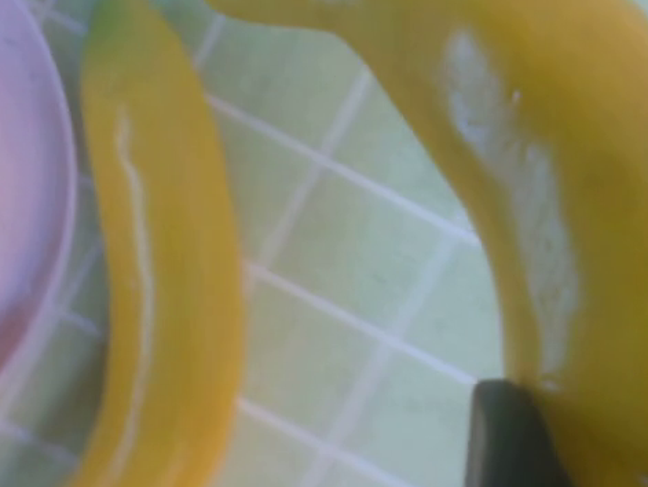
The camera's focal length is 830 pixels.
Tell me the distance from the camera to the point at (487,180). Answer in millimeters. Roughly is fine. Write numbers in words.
one hundred twenty-three millimetres
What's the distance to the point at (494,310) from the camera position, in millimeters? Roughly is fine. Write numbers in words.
two hundred sixty millimetres
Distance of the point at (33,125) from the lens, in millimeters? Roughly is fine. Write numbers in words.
two hundred sixty-three millimetres
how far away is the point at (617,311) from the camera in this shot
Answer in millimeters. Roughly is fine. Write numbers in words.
one hundred thirteen millimetres
